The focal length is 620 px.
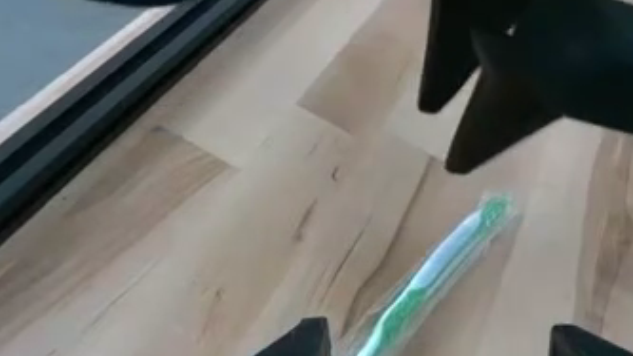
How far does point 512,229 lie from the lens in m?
0.302

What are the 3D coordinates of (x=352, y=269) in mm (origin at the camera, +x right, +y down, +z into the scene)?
(16, 40, 267)

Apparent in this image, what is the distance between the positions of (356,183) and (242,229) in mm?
62

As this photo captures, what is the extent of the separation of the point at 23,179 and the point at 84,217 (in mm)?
26

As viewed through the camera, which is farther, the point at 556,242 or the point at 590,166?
the point at 590,166

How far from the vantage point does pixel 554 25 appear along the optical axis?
0.179 metres

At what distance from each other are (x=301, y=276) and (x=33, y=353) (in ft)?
0.334

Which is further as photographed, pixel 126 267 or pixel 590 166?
pixel 590 166

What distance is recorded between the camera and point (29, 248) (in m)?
0.243

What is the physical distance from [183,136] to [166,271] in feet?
0.237

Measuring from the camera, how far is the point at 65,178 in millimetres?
264

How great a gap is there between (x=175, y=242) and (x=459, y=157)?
0.124m

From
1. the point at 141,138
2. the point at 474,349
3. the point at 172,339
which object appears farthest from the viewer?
the point at 141,138

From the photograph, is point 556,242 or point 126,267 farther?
point 556,242

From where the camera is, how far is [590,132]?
1.201 ft

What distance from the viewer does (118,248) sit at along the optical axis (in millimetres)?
251

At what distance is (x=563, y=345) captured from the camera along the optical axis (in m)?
0.094

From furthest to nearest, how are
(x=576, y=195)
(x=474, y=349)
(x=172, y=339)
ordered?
(x=576, y=195) → (x=474, y=349) → (x=172, y=339)

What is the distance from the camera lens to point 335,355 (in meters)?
0.239

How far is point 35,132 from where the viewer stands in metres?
0.261

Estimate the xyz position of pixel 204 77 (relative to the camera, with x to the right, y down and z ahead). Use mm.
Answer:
(-55, -49, 322)

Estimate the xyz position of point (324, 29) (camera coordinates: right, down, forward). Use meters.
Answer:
(0.006, -0.085, 0.369)

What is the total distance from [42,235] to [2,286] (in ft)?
0.082
